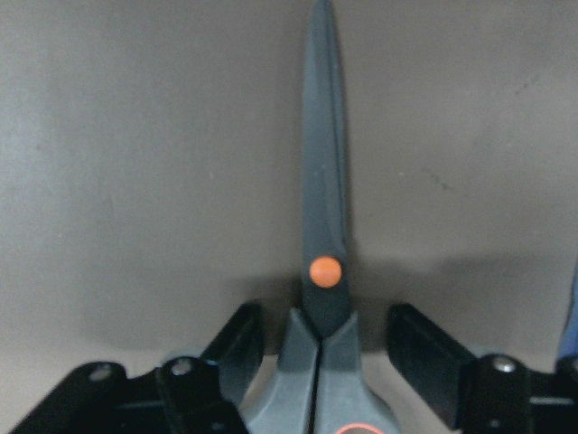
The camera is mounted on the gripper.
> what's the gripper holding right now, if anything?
nothing, fingers are open
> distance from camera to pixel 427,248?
13.9 cm
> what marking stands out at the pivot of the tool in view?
a round orange dot
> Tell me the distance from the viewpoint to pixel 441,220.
13.8 cm
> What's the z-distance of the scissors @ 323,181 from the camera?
13.2 cm
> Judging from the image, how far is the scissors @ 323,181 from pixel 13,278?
11.2 cm
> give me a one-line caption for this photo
A closed pair of scissors with grey handles lies on a plain grey surface.
